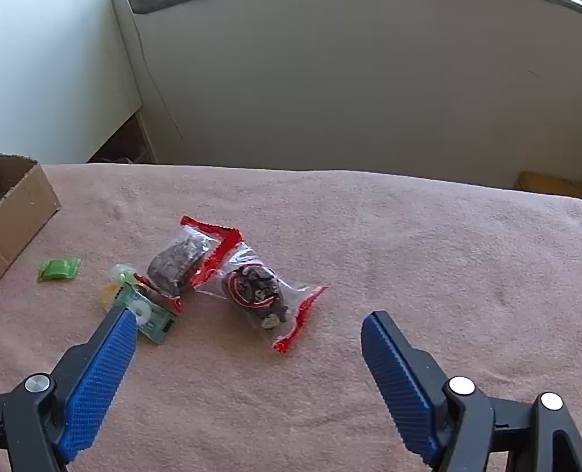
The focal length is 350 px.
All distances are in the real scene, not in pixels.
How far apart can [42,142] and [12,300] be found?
40.8cm

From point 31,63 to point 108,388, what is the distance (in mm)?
646

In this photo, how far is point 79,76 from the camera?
571mm

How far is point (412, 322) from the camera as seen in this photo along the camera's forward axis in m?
0.228

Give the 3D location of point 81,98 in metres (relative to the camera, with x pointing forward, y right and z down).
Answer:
(0.592, -0.429, -0.286)

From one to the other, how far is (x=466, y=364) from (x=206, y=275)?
0.622ft

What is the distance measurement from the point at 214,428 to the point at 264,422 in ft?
0.101

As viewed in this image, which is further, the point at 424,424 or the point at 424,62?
the point at 424,62

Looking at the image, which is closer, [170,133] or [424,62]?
[424,62]

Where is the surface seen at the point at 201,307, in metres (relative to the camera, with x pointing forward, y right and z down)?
(0.249, -0.065, 0.053)

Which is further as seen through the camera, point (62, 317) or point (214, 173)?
point (214, 173)

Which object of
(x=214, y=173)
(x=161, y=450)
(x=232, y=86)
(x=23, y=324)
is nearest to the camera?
(x=161, y=450)

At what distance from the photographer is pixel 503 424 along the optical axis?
0.210ft

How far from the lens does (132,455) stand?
170mm

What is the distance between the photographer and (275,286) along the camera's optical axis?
232 millimetres

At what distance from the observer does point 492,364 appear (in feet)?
0.649

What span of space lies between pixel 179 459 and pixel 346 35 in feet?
2.254

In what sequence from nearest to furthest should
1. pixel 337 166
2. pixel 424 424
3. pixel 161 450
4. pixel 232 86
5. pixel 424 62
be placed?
pixel 424 424, pixel 161 450, pixel 424 62, pixel 232 86, pixel 337 166

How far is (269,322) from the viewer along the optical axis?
226mm

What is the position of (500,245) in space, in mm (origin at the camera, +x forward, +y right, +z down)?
(265, 183, 10)

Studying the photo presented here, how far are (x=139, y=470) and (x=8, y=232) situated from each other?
0.879ft

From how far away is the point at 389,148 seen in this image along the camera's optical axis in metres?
0.744

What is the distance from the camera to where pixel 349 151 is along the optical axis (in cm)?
77.0
